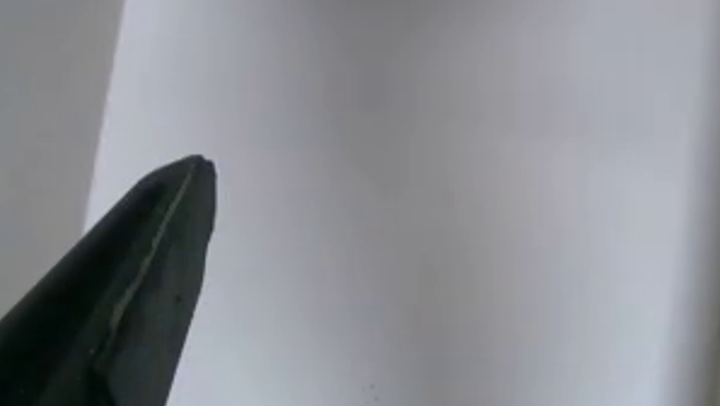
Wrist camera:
distance between pixel (607, 165) and pixel (530, 155) (mm): 40
depth reading for pixel (607, 165) (mm): 392
pixel (242, 64) depth estimate (mm): 399
camera depth of pixel (368, 146) (mm): 397
pixel (525, 1) depth value (mm): 391
sensor-to-pixel (670, 73) distance (mm): 387
depth to pixel (535, 66) (mm): 393
